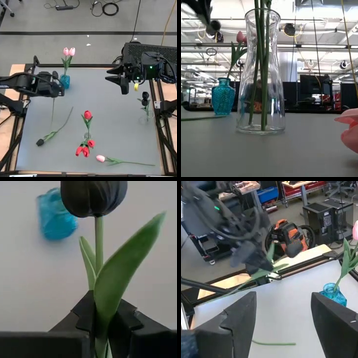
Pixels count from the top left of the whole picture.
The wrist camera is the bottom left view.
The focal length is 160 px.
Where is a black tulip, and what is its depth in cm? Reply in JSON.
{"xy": [94, 198], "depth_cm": 8.0}
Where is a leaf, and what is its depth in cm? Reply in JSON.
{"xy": [121, 274], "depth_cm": 7.4}
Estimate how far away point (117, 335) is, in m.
0.073
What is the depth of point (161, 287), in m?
0.422
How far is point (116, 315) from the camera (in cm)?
7.4
